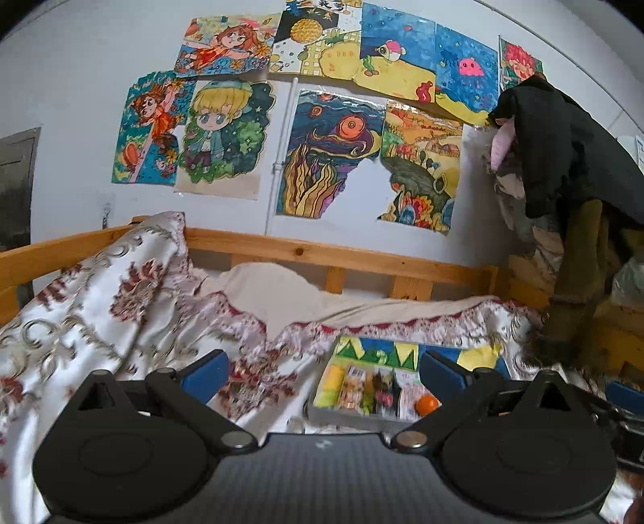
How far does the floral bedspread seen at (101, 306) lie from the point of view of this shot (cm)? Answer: 35.5cm
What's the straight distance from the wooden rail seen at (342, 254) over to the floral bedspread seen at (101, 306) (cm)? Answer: 58.8cm
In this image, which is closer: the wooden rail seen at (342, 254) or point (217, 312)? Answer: point (217, 312)
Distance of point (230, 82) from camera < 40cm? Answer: no
